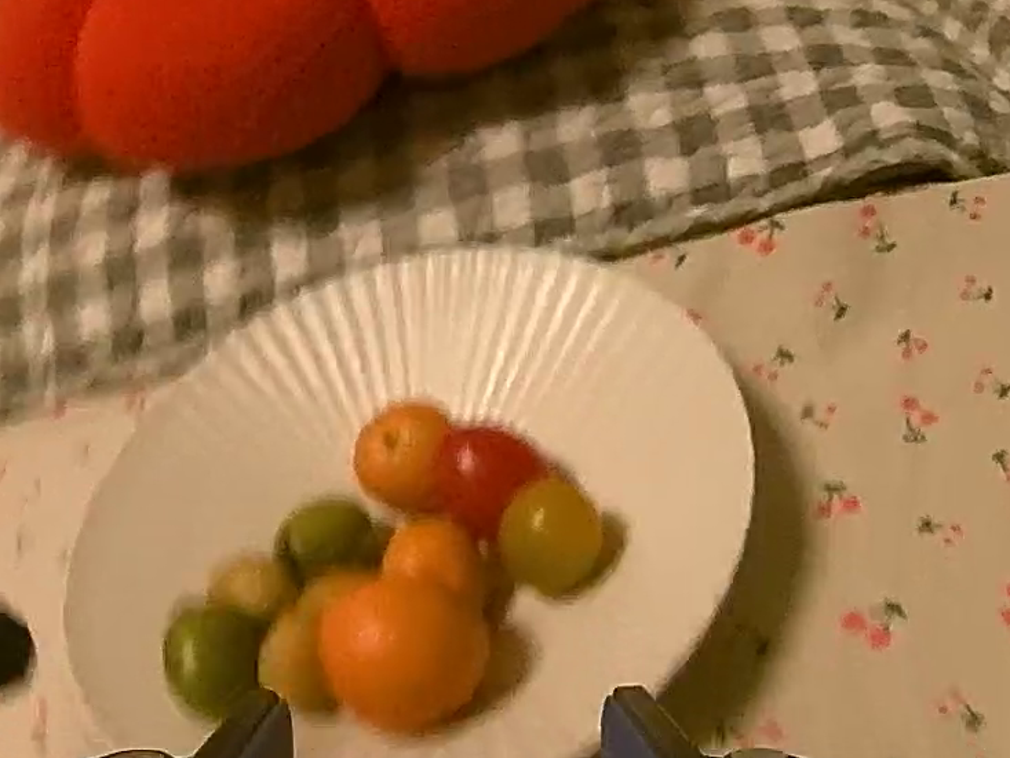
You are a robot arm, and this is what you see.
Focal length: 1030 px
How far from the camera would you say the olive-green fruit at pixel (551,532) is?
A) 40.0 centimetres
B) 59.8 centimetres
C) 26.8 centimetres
C)

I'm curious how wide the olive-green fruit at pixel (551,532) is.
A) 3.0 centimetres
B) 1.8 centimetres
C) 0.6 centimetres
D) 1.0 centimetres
A)

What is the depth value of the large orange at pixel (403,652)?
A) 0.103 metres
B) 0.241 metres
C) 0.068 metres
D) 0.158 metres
B)

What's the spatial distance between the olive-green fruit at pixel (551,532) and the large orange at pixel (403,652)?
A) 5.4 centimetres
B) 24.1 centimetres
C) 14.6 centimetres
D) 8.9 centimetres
A)

